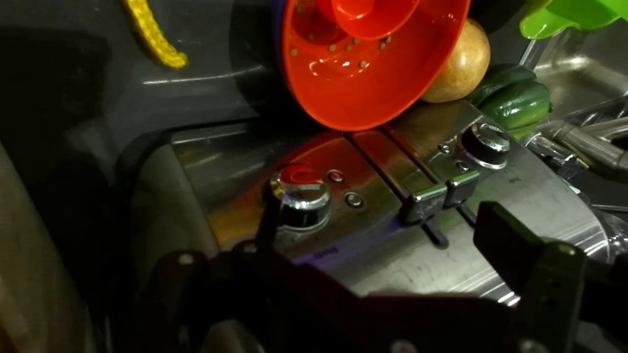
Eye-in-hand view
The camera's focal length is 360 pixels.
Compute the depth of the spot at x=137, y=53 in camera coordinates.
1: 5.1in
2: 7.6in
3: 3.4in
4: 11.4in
2
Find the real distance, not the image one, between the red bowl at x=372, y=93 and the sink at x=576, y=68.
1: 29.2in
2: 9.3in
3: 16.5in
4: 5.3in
1
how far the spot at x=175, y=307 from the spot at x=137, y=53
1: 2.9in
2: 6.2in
2
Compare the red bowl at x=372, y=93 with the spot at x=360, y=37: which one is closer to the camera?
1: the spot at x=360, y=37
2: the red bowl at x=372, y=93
1
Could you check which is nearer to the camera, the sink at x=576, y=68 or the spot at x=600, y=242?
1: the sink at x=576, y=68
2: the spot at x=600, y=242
2
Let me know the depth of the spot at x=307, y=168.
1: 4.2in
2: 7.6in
2
